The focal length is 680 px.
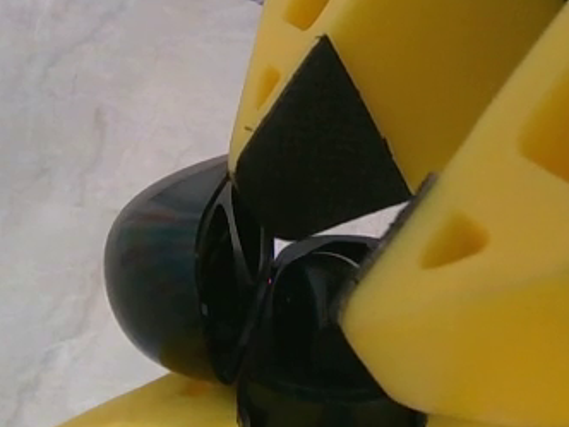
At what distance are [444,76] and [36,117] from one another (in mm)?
415

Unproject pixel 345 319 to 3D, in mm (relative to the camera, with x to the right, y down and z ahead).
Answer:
(6, 10, 63)

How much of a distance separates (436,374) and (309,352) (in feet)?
0.063

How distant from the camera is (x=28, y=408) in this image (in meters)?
0.325

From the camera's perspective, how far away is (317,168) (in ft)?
0.285

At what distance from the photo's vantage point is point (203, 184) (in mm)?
82

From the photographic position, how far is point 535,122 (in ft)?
0.172

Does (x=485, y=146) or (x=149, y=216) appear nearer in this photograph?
(x=485, y=146)

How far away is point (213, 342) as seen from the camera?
0.072m

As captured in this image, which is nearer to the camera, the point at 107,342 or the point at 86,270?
the point at 107,342

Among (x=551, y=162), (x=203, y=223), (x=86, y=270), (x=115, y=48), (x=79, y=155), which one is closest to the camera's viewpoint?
(x=551, y=162)

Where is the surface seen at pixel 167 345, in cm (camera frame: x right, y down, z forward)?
(-1.2, 1.3, 7.2)

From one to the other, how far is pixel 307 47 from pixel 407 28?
0.044ft

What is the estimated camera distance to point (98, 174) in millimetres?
437

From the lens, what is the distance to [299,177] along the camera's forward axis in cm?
8.6

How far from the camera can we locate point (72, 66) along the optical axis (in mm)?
505

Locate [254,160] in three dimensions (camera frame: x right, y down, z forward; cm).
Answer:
(-0.4, -0.7, 8.3)

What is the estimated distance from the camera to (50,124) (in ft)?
1.497

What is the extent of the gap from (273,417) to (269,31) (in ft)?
0.164

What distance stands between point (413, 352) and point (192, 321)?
0.023m

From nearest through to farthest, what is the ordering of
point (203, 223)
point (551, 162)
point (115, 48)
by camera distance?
point (551, 162) < point (203, 223) < point (115, 48)

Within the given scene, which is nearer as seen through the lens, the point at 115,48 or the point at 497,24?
the point at 497,24

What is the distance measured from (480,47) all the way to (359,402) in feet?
0.166
